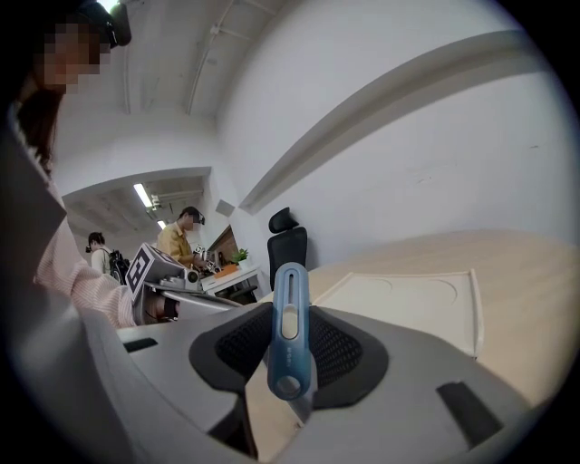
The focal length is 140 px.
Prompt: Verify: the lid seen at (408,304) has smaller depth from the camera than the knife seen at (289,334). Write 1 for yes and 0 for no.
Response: 0

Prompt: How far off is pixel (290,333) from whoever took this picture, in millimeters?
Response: approximately 93 millimeters

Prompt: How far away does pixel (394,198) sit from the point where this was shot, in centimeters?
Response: approximately 58.5 centimeters

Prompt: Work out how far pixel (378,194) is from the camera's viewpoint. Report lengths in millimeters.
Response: approximately 642 millimeters

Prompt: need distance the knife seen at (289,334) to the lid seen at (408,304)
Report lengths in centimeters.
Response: approximately 18.5 centimeters

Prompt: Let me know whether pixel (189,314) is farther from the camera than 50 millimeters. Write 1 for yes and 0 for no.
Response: 1

